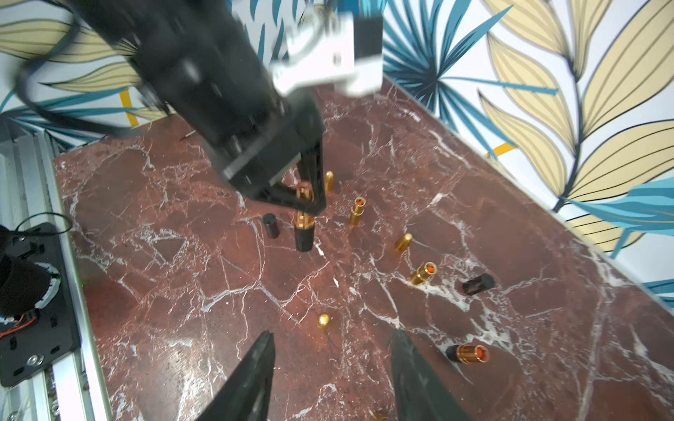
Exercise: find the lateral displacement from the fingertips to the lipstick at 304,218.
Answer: Left 1.1in.
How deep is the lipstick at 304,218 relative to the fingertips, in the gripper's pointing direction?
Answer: 5.1in.
